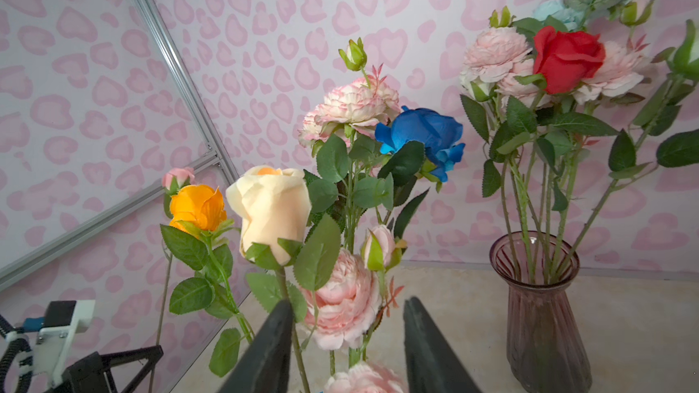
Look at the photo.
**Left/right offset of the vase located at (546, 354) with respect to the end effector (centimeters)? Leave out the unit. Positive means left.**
-27.2

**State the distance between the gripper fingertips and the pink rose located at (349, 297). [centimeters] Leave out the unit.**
11.0

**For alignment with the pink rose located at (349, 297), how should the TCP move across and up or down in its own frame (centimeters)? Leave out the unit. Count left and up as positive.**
-0.5, -8.4

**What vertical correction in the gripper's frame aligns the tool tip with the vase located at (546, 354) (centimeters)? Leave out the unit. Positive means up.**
-30.0

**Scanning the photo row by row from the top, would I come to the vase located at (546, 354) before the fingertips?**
no

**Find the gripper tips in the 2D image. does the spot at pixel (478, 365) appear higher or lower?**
lower

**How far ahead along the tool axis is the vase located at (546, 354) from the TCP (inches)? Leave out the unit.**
6.0

